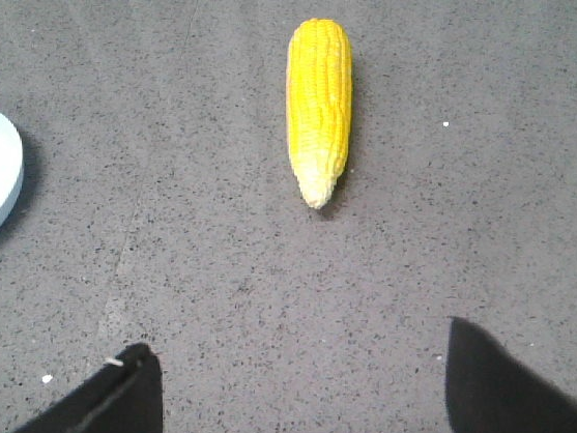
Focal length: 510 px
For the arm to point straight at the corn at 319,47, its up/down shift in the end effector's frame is 2.7 inches up.
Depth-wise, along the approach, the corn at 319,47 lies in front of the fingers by 12.5 inches.
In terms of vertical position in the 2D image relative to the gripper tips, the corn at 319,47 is further up.
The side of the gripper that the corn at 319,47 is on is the right.
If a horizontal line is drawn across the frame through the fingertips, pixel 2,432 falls below it.
